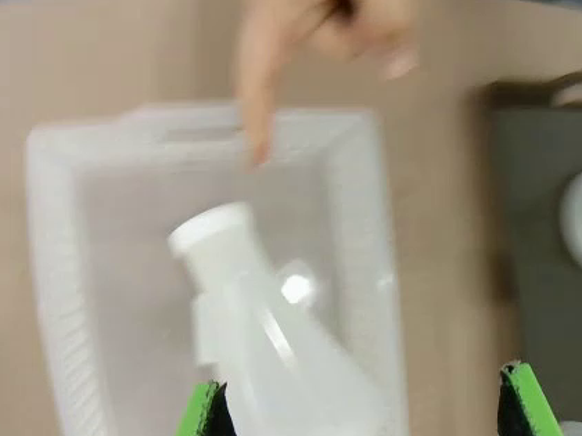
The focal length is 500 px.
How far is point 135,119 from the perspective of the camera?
279mm

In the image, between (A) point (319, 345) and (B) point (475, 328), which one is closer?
(A) point (319, 345)

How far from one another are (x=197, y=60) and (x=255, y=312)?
0.648ft

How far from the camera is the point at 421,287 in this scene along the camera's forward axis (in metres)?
0.387

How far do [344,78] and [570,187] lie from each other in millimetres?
235

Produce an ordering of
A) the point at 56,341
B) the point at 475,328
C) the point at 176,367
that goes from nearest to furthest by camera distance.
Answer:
1. the point at 56,341
2. the point at 176,367
3. the point at 475,328

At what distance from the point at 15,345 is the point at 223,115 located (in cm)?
22.4

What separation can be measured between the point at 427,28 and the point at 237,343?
0.310 m

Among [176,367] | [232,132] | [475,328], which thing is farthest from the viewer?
[475,328]

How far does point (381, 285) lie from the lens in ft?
0.995

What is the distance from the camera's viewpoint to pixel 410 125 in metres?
0.398

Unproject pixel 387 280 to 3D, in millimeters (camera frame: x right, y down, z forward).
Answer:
(59, 38, 303)

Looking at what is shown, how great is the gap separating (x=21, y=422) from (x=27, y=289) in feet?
0.332

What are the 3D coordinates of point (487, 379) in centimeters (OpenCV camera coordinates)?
(16.7, 13.9, 39.3)

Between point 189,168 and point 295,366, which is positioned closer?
point 295,366

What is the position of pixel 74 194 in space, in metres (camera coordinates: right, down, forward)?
(-0.155, -0.018, 0.337)

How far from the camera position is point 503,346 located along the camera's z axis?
0.399 metres

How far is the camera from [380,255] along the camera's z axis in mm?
305

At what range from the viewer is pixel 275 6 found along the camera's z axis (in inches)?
9.04

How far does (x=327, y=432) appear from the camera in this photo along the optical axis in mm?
270

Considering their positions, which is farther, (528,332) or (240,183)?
(528,332)

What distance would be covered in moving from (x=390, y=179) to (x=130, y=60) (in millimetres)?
221

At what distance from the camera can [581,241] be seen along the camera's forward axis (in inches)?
15.78
